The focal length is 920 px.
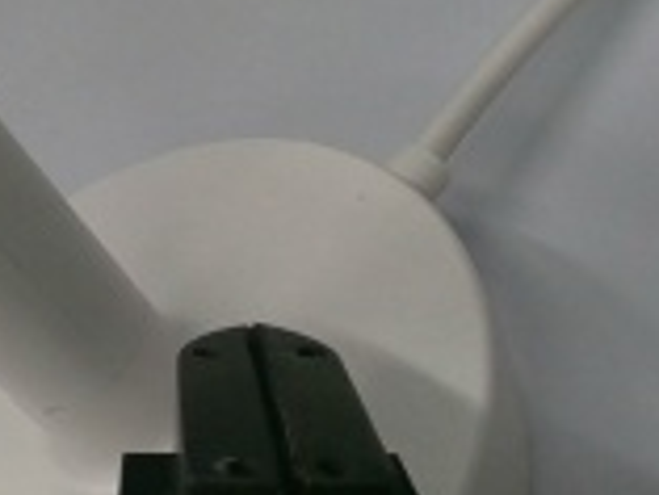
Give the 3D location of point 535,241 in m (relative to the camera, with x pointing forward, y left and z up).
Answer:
(0.161, -0.033, 0.001)

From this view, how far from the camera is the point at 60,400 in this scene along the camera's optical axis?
0.358 ft

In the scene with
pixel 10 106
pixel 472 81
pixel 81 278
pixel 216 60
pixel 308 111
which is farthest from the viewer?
pixel 10 106

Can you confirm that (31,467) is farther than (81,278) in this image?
Yes

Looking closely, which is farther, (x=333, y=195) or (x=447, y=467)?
(x=333, y=195)

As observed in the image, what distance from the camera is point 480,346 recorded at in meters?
0.115

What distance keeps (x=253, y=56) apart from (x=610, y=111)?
8.3 cm

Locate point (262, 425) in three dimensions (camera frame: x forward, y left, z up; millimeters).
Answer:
(81, 6, -16)

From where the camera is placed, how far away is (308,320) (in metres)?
0.126

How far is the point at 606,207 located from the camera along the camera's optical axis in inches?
6.31

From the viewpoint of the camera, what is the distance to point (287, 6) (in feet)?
0.740

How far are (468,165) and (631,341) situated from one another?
0.047m

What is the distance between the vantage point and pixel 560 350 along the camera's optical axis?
146 millimetres

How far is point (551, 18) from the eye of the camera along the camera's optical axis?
0.578 ft

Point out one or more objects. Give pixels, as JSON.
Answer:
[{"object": "white cord", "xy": [551, 10]}]

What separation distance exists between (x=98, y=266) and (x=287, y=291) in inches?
1.27

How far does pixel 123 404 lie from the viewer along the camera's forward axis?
111mm

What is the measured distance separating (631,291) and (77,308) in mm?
87
